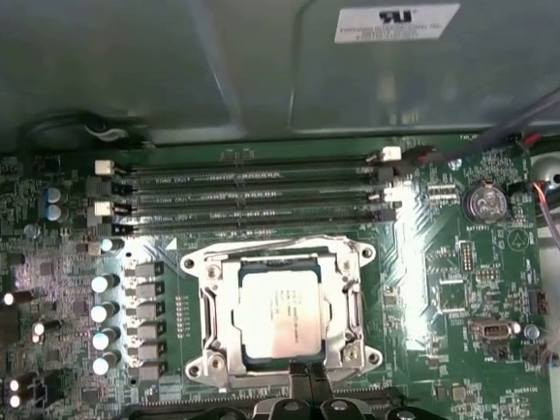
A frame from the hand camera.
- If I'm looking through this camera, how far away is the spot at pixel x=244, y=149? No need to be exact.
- In this image, the depth of the spot at pixel x=244, y=149 is roughly 0.21 m.
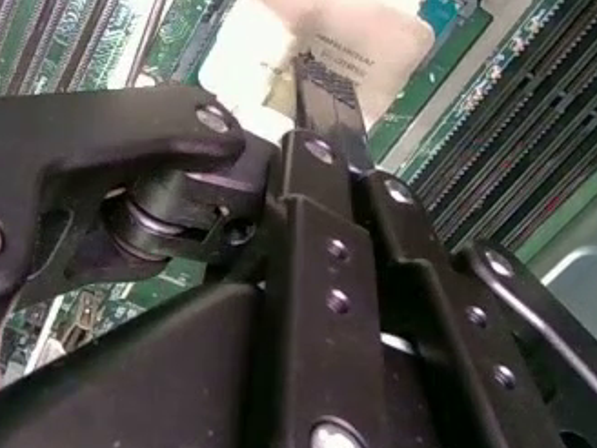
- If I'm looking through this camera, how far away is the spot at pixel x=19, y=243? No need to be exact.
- In this image, the depth of the spot at pixel x=19, y=243 is roughly 0.07 m.
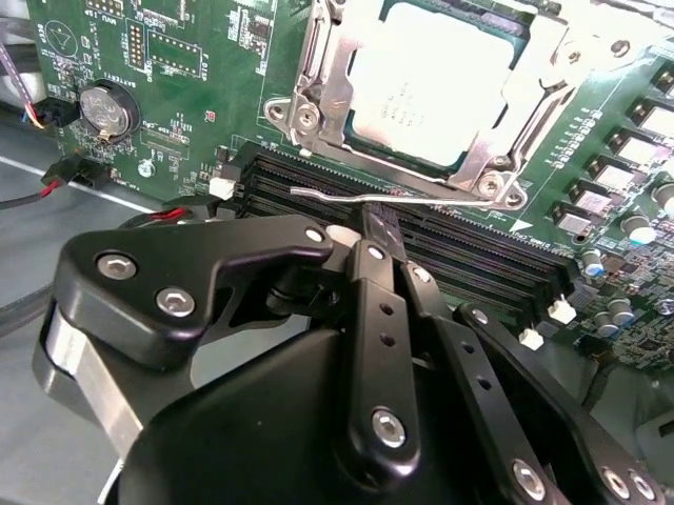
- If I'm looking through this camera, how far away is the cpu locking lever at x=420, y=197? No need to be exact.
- In this image, the depth of the cpu locking lever at x=420, y=197 is roughly 0.16 m.
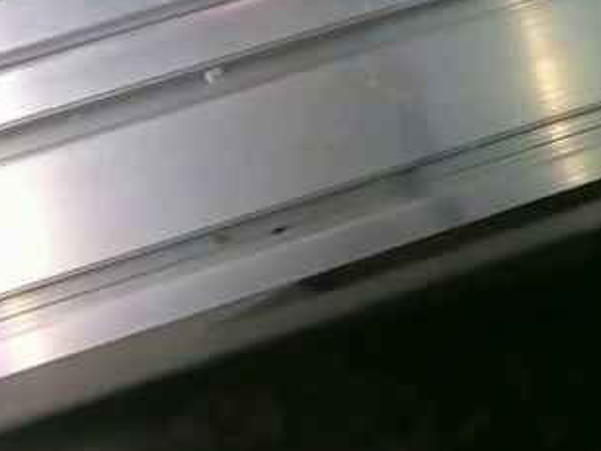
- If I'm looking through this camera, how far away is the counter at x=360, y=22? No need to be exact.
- In this image, the depth of the counter at x=360, y=22 is roughly 0.20 m.
